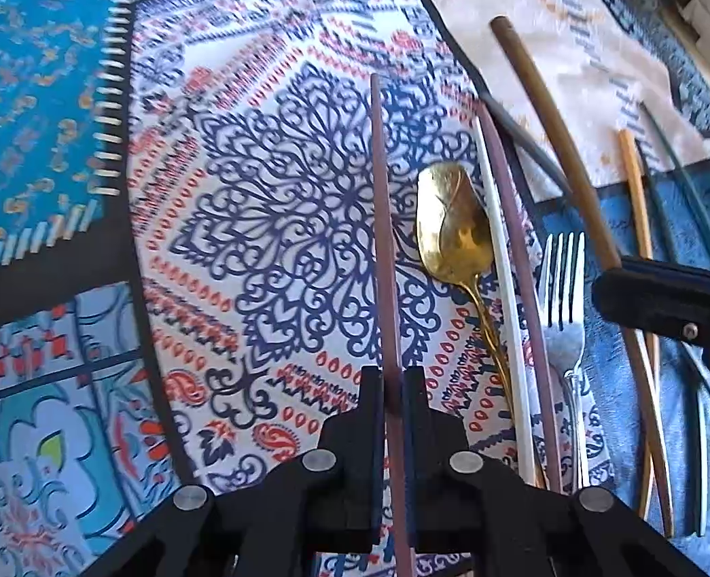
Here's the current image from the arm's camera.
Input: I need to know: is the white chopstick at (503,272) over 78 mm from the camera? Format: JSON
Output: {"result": true}
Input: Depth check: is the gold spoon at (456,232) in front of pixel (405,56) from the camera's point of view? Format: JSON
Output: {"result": true}
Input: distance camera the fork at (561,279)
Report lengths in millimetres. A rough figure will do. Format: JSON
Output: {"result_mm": 165}
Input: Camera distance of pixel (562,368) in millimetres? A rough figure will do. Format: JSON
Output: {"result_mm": 159}
